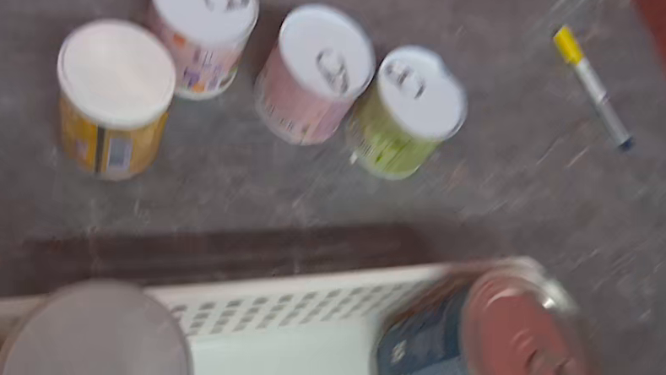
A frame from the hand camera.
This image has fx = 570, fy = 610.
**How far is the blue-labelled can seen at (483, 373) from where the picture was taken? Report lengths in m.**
About 0.29 m.

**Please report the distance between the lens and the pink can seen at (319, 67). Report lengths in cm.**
About 41 cm.

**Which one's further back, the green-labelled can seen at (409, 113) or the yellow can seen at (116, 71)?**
The green-labelled can.

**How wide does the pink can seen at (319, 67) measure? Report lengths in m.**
About 0.07 m.

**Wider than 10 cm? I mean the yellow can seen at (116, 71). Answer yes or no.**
No.

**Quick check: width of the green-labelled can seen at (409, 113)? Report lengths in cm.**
About 7 cm.

